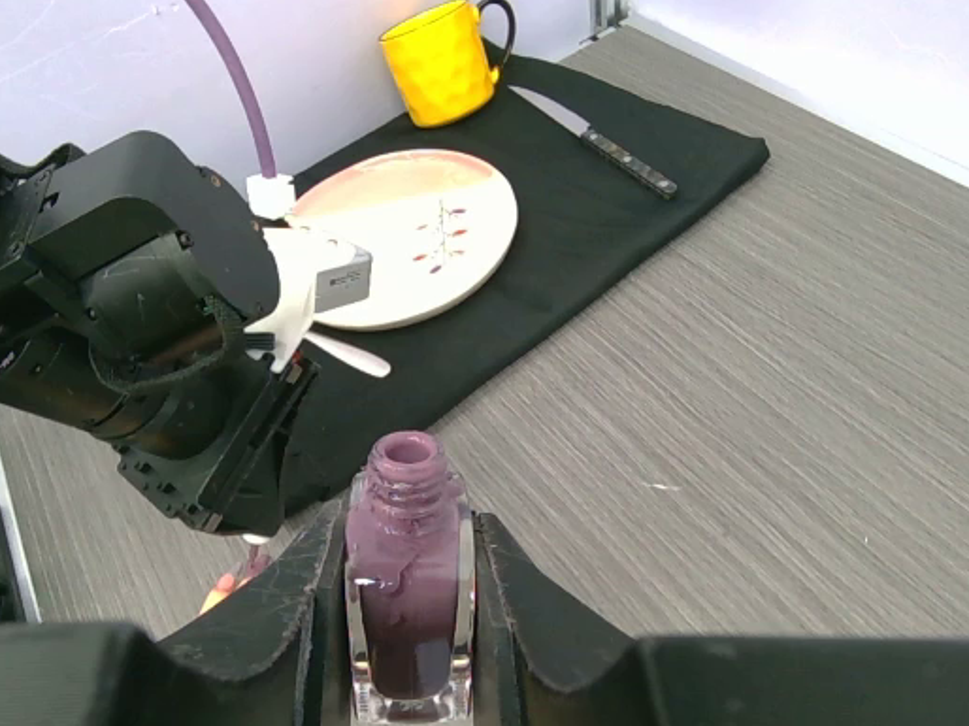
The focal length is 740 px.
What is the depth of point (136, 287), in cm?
23.8
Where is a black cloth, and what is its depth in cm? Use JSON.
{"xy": [589, 225], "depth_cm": 56.4}
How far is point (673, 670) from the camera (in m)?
0.038
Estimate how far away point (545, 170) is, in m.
0.615
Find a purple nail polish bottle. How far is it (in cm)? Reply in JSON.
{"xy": [410, 534], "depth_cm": 11.8}
